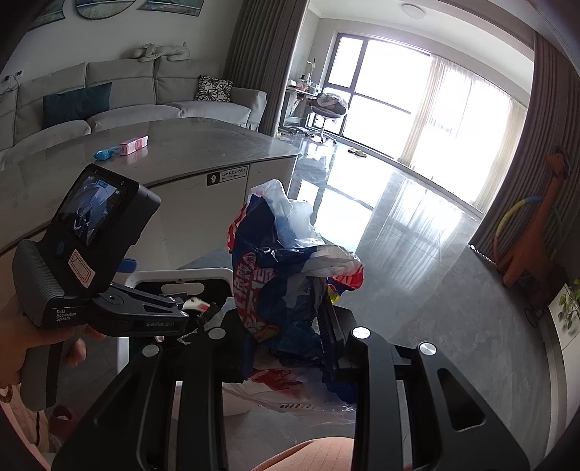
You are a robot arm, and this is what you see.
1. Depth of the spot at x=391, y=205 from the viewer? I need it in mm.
Around 1749 mm.
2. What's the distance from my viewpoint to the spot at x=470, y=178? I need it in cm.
Around 266.3 cm.
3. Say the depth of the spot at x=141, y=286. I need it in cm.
Around 30.1 cm.
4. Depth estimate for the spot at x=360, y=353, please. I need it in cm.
Around 6.6 cm.
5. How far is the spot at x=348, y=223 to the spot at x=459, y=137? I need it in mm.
Around 3059 mm.
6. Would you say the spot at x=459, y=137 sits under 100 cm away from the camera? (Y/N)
N.
